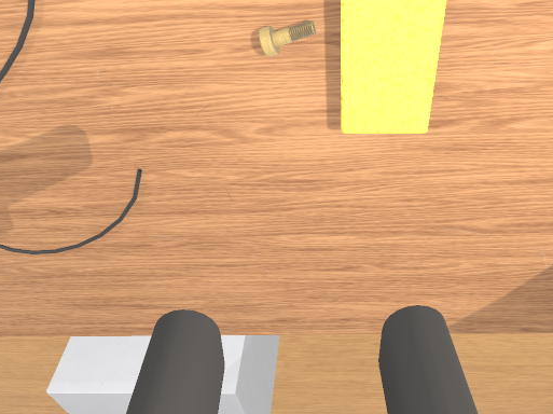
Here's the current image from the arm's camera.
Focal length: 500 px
Q1. how far left or right do the fingers have to go to be in line with the sponge
A1. 6.3 centimetres right.

Q2. Relative to where the hand is now, is pixel (348, 207) left or right?
A2. Right.

Q3. can u tell if pixel (446, 96) is left or right of gripper
A3. Right.

Q4. For this frame, decide whether the end effector is aligned with the bolt to within 2 centimetres. Reply YES or NO.
A4. YES.

